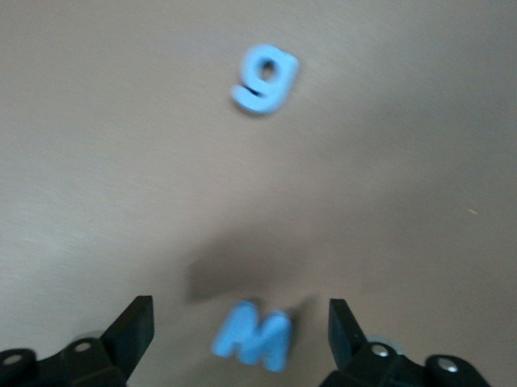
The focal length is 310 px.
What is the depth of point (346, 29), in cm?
15.9
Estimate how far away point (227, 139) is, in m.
0.162
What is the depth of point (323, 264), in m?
0.170
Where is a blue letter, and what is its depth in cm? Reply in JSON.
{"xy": [261, 96], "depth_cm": 15.7}
